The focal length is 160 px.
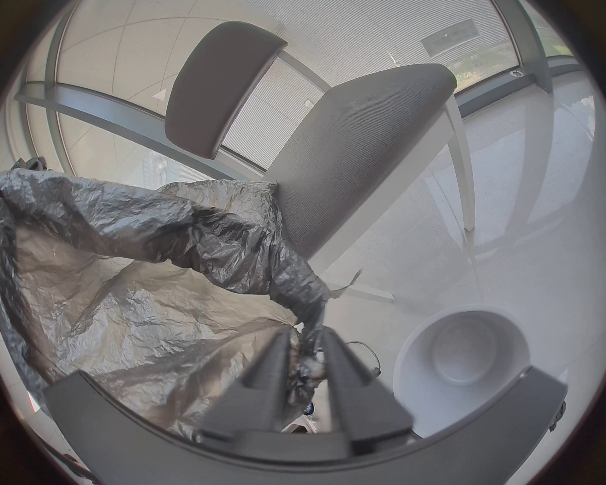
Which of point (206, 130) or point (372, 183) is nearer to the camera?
point (372, 183)

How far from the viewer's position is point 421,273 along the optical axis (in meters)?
0.418

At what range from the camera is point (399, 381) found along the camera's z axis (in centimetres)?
19.6

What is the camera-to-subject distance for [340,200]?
0.167 m

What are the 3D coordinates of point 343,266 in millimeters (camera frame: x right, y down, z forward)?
(170, 97, 660)

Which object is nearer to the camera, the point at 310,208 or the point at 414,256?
the point at 310,208

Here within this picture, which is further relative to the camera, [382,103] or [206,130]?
[206,130]

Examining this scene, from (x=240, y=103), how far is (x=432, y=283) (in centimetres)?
72.6

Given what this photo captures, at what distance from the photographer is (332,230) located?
0.592 feet

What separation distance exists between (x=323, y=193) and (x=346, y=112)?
14.3cm

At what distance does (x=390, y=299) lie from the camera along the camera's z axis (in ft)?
1.448

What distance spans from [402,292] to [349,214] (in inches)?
16.50

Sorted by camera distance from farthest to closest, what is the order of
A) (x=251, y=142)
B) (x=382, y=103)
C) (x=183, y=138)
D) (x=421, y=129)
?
(x=251, y=142) > (x=183, y=138) > (x=382, y=103) > (x=421, y=129)

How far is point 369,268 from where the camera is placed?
56.6 cm

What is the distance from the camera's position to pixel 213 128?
34.8 centimetres

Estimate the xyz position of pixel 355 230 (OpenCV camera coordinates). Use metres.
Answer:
(0.071, -0.017, 0.213)

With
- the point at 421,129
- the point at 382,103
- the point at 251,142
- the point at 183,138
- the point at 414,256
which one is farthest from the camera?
the point at 251,142

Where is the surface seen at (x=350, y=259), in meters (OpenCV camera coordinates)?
(0.196, 0.063, 0.646)

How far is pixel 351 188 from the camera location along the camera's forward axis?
0.522ft

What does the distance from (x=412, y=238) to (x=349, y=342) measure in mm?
417

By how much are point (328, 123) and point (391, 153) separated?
0.498 ft

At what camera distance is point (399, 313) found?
1.395 feet

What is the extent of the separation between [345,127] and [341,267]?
0.558m
